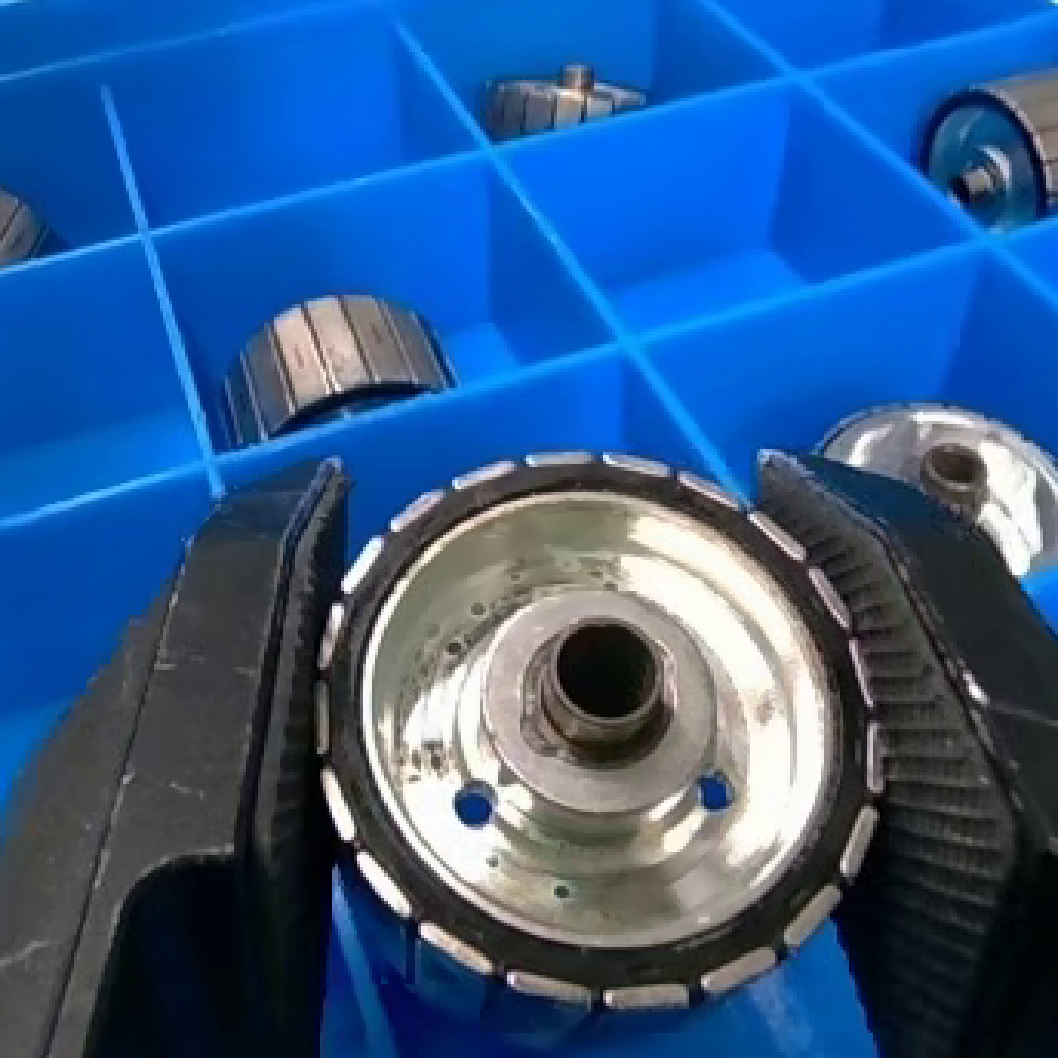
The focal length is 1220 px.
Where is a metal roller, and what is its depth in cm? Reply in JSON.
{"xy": [339, 355], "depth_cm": 15.9}
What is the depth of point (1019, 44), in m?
0.20
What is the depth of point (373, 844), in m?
0.08
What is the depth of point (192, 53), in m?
0.20
